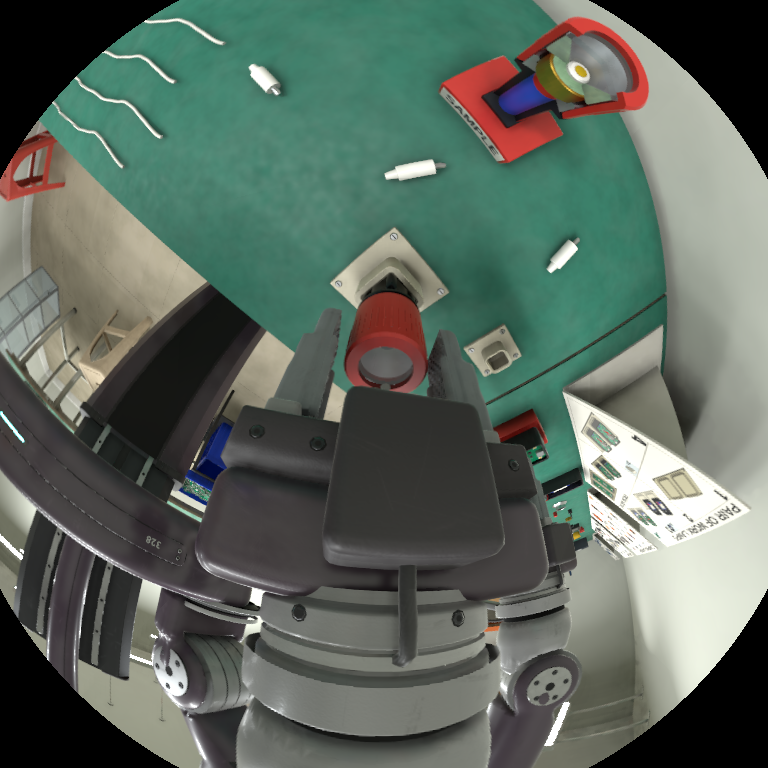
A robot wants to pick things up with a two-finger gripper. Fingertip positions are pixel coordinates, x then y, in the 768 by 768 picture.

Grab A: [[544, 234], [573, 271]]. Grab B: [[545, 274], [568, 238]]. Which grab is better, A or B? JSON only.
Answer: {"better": "A", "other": "finger_hits_object"}

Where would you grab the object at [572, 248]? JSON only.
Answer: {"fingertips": [[551, 240], [569, 263]]}

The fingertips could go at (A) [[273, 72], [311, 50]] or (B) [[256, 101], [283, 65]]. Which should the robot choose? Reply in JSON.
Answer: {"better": "B", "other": "finger_hits_object"}

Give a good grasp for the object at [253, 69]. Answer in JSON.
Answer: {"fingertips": [[250, 93], [286, 68]]}

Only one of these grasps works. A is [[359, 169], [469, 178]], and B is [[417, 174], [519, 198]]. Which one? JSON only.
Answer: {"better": "A", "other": "finger_hits_object"}

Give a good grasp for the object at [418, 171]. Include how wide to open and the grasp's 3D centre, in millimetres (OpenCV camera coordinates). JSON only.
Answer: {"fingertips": [[408, 150], [421, 190]], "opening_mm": 34, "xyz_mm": [23, -160, 150]}

